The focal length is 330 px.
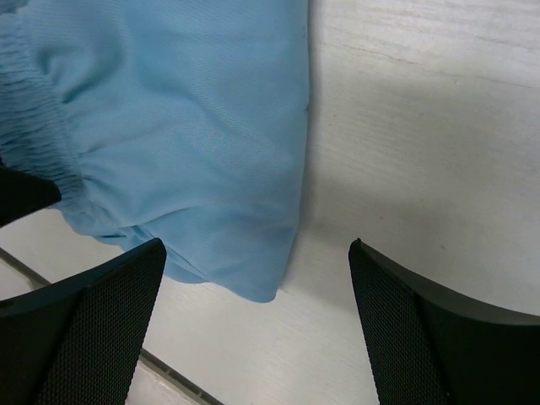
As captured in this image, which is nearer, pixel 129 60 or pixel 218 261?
pixel 129 60

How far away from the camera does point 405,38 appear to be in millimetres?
152

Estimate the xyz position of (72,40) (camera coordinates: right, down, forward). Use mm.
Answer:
(-121, -102, 200)

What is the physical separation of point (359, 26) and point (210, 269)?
0.172m

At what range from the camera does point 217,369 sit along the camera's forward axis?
0.356 metres

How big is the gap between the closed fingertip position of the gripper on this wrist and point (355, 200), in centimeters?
7.7

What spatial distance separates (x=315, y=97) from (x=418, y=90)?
5.3 centimetres

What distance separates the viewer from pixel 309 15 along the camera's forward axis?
0.167 metres

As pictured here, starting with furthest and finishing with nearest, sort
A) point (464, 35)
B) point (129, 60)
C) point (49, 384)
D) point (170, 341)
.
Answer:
point (170, 341) > point (129, 60) > point (464, 35) > point (49, 384)

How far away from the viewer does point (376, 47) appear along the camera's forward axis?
6.26 inches

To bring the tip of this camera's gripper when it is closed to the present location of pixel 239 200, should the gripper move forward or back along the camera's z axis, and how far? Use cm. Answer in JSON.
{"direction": "forward", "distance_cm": 5.3}

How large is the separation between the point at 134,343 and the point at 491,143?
0.572 feet

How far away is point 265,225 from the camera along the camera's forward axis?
21.1cm

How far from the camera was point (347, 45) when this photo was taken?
16.5cm

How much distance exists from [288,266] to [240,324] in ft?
0.315

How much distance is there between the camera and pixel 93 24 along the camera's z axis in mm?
193

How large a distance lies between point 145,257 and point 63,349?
5.0 cm

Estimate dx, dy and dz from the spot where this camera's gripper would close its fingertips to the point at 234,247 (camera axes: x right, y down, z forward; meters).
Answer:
(-0.017, 0.010, 0.070)

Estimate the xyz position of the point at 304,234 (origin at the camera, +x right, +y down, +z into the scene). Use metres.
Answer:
(0.023, 0.018, 0.226)

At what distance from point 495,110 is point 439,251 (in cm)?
7.8

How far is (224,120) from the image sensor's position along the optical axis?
0.183m

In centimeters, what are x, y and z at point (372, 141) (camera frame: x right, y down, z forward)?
(5.5, -3.6, 17.9)

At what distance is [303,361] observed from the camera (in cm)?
28.1

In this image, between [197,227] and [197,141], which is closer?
[197,141]

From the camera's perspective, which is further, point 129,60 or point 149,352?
point 149,352

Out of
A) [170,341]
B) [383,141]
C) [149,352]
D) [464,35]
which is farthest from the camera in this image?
[149,352]

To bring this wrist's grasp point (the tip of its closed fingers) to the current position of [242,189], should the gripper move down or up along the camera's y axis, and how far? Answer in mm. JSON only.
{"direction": "up", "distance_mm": 27}
